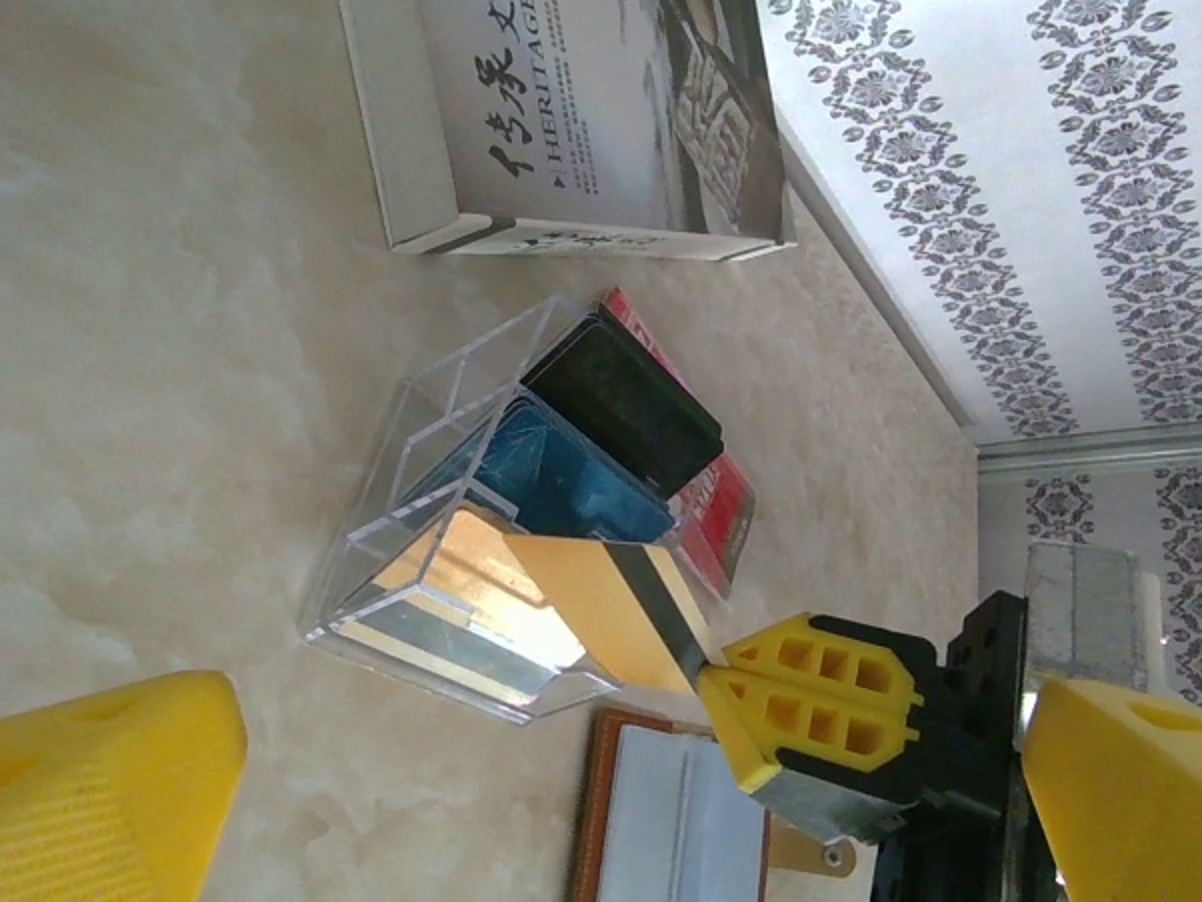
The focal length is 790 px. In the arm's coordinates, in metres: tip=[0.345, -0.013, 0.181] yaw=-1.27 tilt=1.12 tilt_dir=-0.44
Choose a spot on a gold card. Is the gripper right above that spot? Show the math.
Gold card: at (621, 613)
Going straight down, the gripper lands at: (73, 674)
Gap right in the image ≈ 0.114 m
Gap up in the image ≈ 0.018 m
Image right, in the arm's axes = (cos(yaw), sin(yaw)) = (cos(-1.27), sin(-1.27)) = (0.296, -0.955)
Image up, in the arm's axes = (-sin(yaw), cos(yaw)) = (0.955, 0.296)
Move = gap right × image right + gap up × image up = 0.114 × (0.296, -0.955) + 0.018 × (0.955, 0.296) = (0.051, -0.104) m
Goal = tip + move = (0.345, -0.013) + (0.051, -0.104) = (0.396, -0.117) m
Length of the move = √(0.051² + (-0.104)²) = 0.116 m
Lined up (within 0.02 m)? 0.116 ≥ 0.02, so no
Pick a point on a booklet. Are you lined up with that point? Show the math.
Booklet: at (685, 823)
Going straight down, the gripper lands at: (73, 674)
Gap right in the image ≈ 0.257 m
Gap up in the image ≈ -0.070 m
Image right, in the arm's axes = (cos(yaw), sin(yaw)) = (cos(-1.27), sin(-1.27)) = (0.296, -0.955)
Image up, in the arm's axes = (-sin(yaw), cos(yaw)) = (0.955, 0.296)
Move = gap right × image right + gap up × image up = 0.257 × (0.296, -0.955) + (-0.070) × (0.955, 0.296) = (0.009, -0.266) m
Goal = tip + move = (0.345, -0.013) + (0.009, -0.266) = (0.354, -0.279) m
Length of the move = √(0.009² + (-0.266)²) = 0.266 m
Lined up (within 0.02 m)? 0.266 ≥ 0.02, so no
